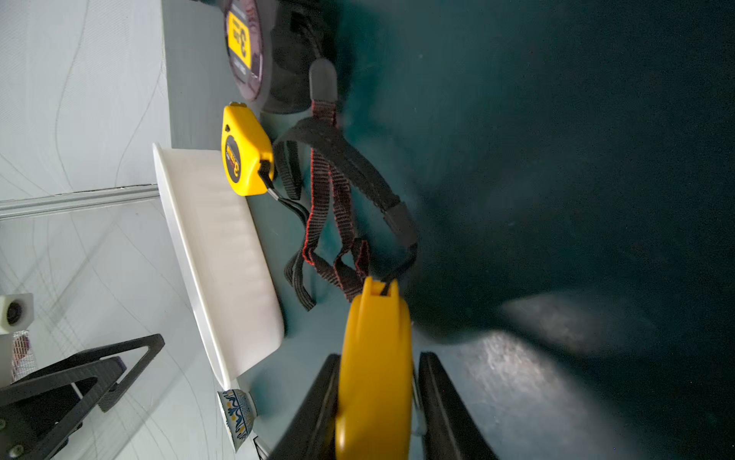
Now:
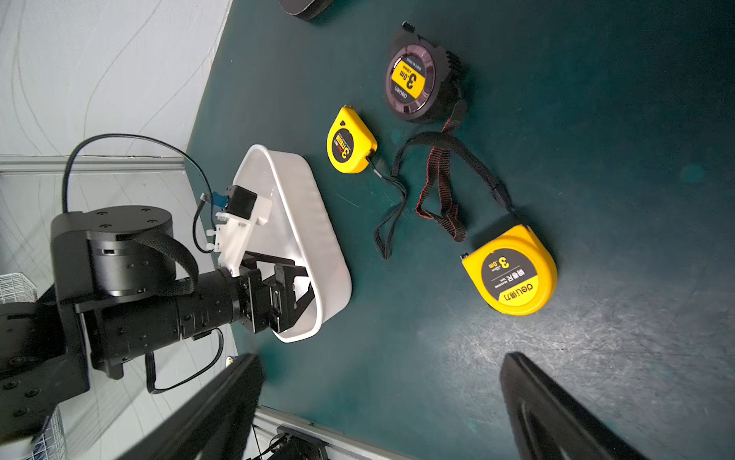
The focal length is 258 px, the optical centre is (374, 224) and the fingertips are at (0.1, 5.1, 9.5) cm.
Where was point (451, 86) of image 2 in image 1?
[300, 37]
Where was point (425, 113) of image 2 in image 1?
[273, 93]
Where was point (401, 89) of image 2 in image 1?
[239, 60]
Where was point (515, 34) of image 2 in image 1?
out of view
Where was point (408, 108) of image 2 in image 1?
[254, 89]
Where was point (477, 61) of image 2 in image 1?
out of view
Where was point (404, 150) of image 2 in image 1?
[298, 157]
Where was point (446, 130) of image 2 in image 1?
[306, 119]
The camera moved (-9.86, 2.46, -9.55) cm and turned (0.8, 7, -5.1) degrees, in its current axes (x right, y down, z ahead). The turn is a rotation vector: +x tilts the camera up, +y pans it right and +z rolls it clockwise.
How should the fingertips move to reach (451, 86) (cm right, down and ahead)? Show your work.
Match in image 1: (300, 37)
Lens distortion: small
With the camera's turn undone = (300, 37) rotated by (-0.8, -7, 5.1) degrees = (283, 28)
Parallax in x = 283 - 451 = -168 px
Pixels from centre = 283 - 374 = -91 px
Depth = (focal length * move right - pixels from centre * move ahead) / parallax = (258 * (-9.86) - (-91) * (-9.55)) / (-168) = (-2543.88 - 869.05) / (-168) = -3412.93 / (-168) = 20.3 cm
Right of the camera: about 6.0 cm
Down from the camera: about -10.1 cm
From the fingertips = (right, down, depth) - fingertips = (6.0, -10.1, 20.3) - (0.1, 5.1, 9.5) = (5.9, -15.2, 10.8) cm
Between the fingers? no
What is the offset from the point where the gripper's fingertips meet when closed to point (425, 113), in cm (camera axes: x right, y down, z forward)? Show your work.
Match in image 1: (273, 93)
Lens distortion: small
With the camera's turn undone = (273, 93) rotated by (-0.8, -7, 5.1) degrees = (248, 80)
Parallax in x = 248 - 425 = -177 px
Pixels from centre = 248 - 374 = -126 px
Depth = (focal length * move right - pixels from centre * move ahead) / parallax = (258 * (-9.86) - (-126) * (-9.55)) / (-177) = (-2543.88 - 1203.3) / (-177) = -3747.18 / (-177) = 21.2 cm
Right of the camera: about 4.2 cm
Down from the camera: about -8.4 cm
From the fingertips = (right, down, depth) - fingertips = (4.2, -8.4, 21.2) - (0.1, 5.1, 9.5) = (4.1, -13.5, 11.7) cm
Between the fingers? no
